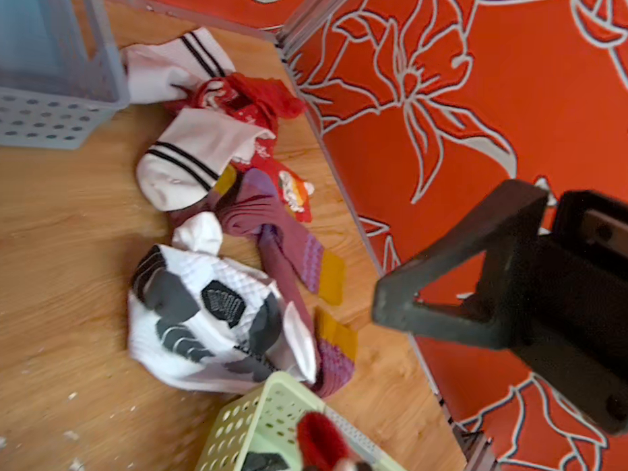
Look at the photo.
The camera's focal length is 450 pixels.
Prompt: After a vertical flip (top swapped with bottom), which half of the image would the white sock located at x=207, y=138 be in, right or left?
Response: left

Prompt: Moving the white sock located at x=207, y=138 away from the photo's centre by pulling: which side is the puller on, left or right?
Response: left

